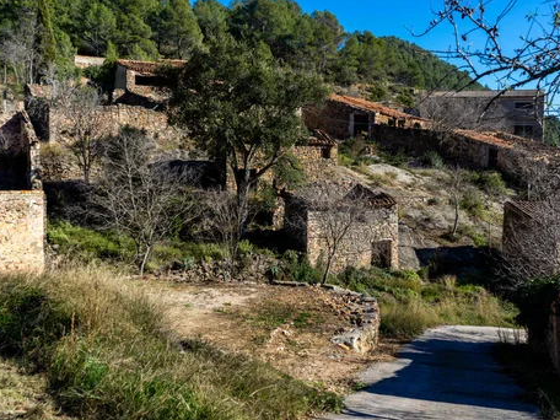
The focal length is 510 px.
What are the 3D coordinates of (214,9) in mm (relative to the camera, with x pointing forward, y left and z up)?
(57400, 7170, 22081)

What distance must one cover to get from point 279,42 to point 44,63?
24.9 meters

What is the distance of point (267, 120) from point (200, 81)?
96.1 inches

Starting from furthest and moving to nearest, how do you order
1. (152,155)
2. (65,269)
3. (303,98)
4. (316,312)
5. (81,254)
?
(152,155), (303,98), (81,254), (316,312), (65,269)

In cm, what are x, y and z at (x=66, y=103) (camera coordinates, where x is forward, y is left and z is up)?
(2108, 844, 422)

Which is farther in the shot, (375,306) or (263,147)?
(263,147)

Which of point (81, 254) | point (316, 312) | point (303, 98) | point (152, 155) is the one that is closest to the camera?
point (316, 312)

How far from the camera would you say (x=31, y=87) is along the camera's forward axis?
25.6 meters

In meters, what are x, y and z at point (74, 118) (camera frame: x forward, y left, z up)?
(20.61, 7.98, 3.56)

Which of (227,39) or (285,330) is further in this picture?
(227,39)

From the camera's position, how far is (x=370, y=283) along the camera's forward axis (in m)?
17.1

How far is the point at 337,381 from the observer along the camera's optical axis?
718 cm

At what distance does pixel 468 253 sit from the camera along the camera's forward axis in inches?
789

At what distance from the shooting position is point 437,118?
31596 mm

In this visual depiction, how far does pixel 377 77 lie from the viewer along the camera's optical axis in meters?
55.6

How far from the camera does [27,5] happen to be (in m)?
36.7

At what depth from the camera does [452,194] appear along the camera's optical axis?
78.4ft

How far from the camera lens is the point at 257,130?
16.5m

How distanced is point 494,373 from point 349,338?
256 cm

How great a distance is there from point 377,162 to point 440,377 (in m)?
19.5

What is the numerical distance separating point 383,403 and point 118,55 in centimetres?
4113

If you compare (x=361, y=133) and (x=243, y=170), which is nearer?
(x=243, y=170)

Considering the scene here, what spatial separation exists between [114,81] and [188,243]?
63.3ft
